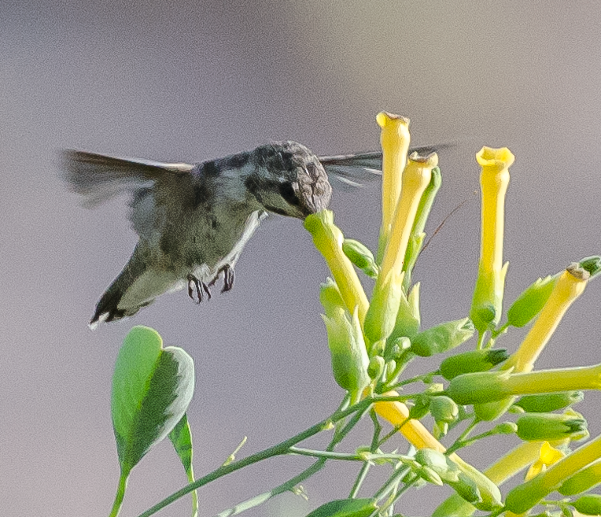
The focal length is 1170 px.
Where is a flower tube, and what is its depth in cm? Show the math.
Position in the image: (492, 237)
Edge pixels: (481, 334), (496, 149)
Size in the image = √((496 − 481)² + (334 − 149)²) = 186 px
Physical size ≈ 4.1 cm
Depth = focal length × physical size ÷ size in the image = 1170 × 4.1 ÷ 186 = 25.8 cm
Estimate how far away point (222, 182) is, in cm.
38.0
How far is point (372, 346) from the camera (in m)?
0.240
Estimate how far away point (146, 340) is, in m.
0.245
